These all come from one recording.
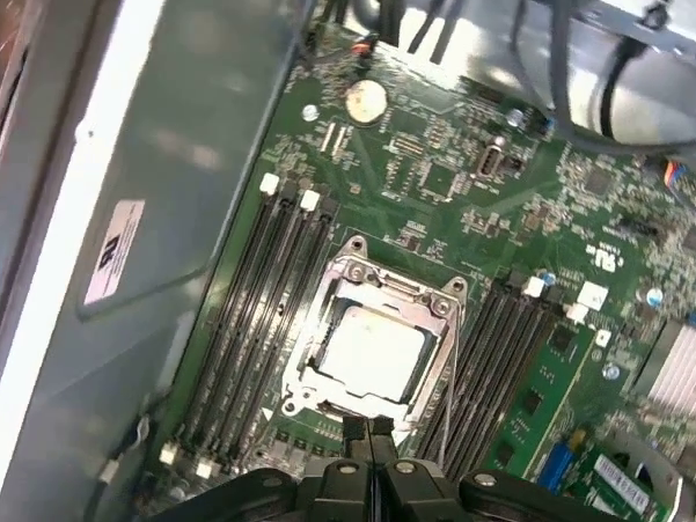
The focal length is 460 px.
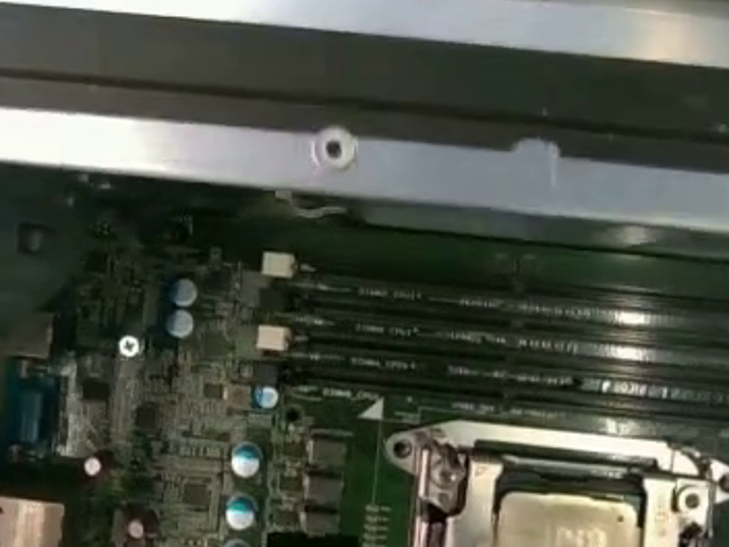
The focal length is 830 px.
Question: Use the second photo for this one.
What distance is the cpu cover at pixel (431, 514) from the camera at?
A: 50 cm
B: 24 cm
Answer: B

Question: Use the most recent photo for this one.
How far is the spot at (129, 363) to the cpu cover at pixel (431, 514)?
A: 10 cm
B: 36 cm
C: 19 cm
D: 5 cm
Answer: A

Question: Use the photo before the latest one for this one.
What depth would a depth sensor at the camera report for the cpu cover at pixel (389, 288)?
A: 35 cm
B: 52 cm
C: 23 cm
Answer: C

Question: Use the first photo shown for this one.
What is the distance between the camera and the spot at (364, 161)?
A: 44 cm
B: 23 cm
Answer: B

